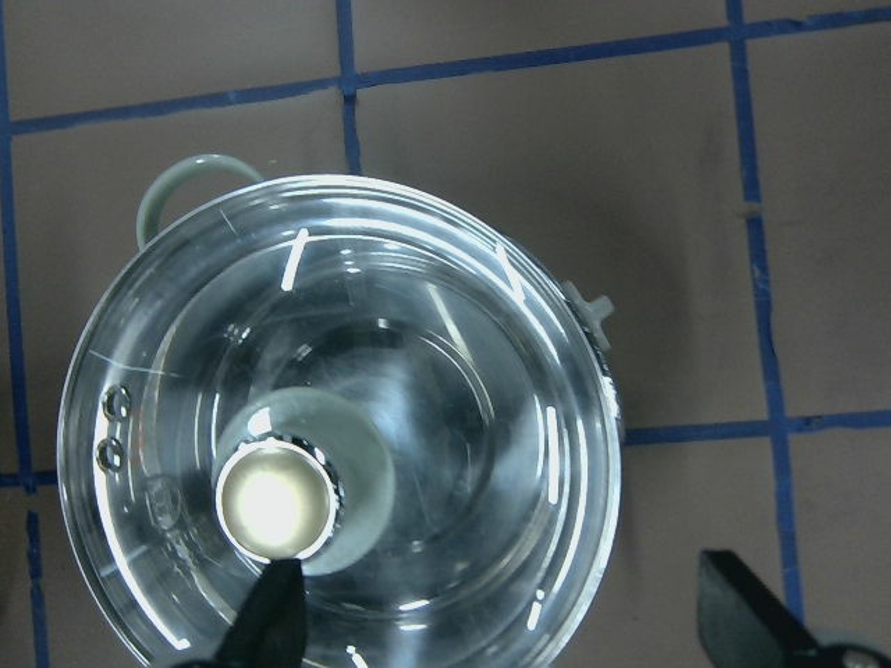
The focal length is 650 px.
Prompt: how far in front of the tool tip is the lid @ (332, 376), along the approach
Measure in mm.
Response: Something like 201mm.

Prompt: Camera frame question: should the TCP go up or down to point at the lid @ (332, 376)?
Response: Up, toward the lid @ (332, 376).

Prompt: The lid @ (332, 376) on the left side of the tool? Answer yes or no.
Response: yes

